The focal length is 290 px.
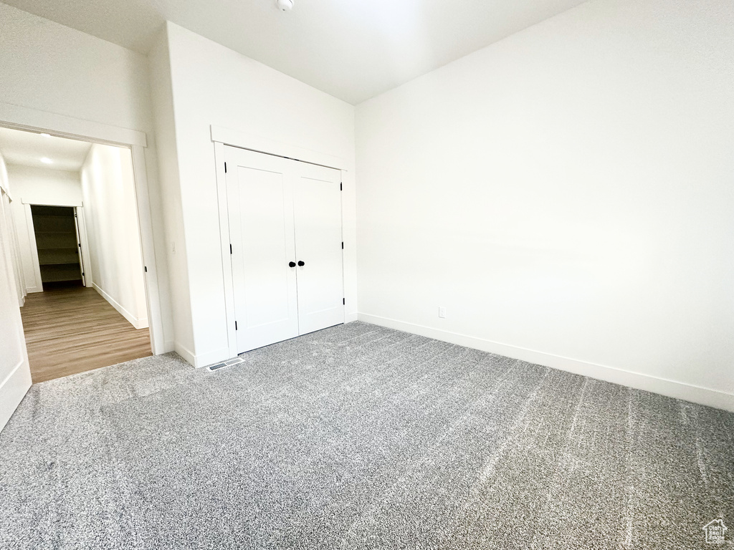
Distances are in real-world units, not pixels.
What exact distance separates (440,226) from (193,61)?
110 inches

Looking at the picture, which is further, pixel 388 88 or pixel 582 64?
pixel 388 88

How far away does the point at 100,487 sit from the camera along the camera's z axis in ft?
4.56

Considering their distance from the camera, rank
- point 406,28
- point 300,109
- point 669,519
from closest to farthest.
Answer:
point 669,519
point 406,28
point 300,109

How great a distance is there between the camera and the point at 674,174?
2.02 meters

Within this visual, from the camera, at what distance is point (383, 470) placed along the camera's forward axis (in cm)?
147

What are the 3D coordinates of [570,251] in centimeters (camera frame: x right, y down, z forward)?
(175, -20, 246)

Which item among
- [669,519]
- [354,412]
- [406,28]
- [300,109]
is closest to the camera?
[669,519]

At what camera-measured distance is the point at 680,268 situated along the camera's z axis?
2.05m

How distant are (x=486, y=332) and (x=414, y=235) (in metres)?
1.35

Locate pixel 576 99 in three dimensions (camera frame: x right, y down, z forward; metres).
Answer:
(1.70, -1.43, 2.32)

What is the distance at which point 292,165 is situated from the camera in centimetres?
329

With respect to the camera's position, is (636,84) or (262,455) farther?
(636,84)

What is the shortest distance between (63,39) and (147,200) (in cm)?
132

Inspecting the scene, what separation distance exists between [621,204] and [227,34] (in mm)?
3560

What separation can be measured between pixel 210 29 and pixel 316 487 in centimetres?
347

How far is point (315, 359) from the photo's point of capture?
9.44ft

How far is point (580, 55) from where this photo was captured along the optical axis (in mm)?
2271

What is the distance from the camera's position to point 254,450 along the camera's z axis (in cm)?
162

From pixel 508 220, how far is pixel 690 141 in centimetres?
123

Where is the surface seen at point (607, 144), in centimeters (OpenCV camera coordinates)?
(187, -102, 223)

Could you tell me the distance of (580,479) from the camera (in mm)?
1414
